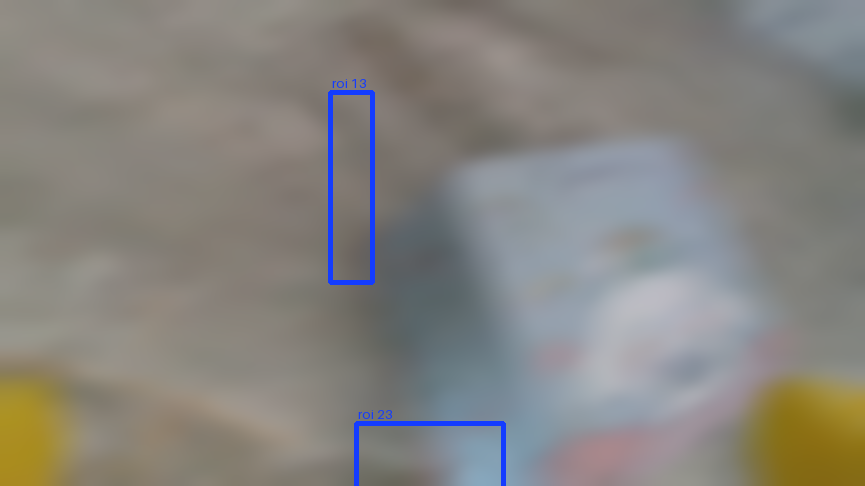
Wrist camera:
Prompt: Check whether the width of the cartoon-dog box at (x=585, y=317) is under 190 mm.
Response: yes

